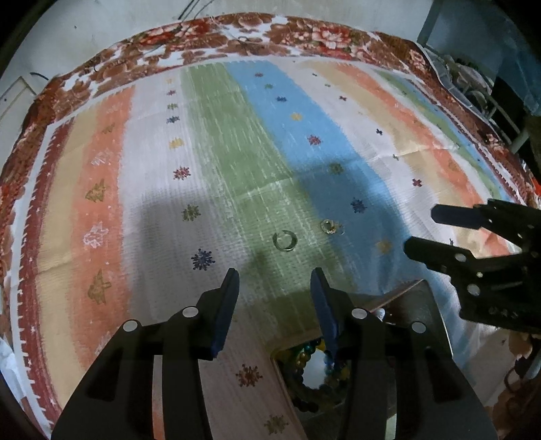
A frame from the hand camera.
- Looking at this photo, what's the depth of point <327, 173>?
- 25.7 cm
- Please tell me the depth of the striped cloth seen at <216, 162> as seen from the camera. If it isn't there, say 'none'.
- 24.6 cm
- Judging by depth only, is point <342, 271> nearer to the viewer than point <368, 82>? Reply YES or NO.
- YES
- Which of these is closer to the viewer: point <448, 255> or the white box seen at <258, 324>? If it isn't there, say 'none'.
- none
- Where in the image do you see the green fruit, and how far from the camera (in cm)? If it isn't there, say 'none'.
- none
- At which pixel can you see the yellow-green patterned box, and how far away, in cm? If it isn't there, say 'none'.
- none
